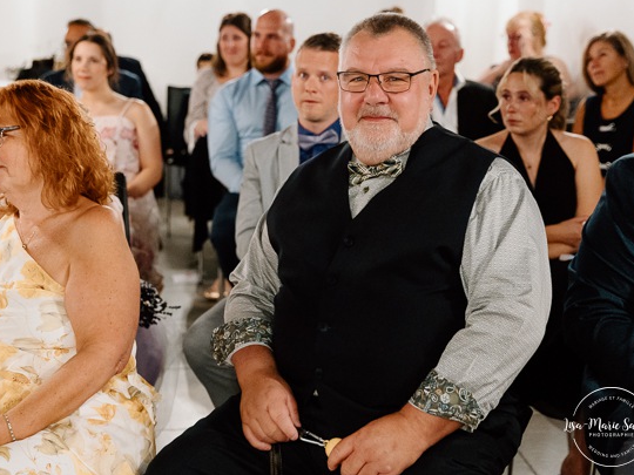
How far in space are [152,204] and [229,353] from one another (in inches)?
96.2

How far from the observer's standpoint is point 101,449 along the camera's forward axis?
5.91ft

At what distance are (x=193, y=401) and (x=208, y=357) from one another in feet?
2.69

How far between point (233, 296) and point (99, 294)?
390 mm

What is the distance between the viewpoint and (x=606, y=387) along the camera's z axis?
1912mm

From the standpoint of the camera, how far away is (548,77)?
10.6ft

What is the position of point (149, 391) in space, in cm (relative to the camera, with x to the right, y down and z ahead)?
(-40, 37, 207)

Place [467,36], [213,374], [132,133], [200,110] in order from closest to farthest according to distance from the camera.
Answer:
[213,374] < [132,133] < [200,110] < [467,36]

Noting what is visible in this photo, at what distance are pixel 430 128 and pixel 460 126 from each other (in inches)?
92.0

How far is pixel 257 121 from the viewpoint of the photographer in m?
4.19

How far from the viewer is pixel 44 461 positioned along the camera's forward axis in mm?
1704

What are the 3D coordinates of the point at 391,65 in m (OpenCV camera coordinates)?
(0.17, -0.39, 1.93)

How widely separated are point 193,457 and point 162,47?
7310 millimetres

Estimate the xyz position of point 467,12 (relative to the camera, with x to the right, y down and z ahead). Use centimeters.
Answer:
(143, -213, 821)

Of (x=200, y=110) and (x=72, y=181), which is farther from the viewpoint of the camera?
(x=200, y=110)

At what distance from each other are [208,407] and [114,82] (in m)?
2.05

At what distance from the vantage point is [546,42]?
674cm

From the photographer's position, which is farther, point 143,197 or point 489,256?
point 143,197

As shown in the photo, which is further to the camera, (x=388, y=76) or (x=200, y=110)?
(x=200, y=110)

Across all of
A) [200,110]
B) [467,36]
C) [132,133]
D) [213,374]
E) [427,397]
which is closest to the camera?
[427,397]

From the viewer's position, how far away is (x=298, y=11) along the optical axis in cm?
863

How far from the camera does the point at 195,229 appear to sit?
4820 millimetres

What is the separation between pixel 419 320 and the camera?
1.77 metres
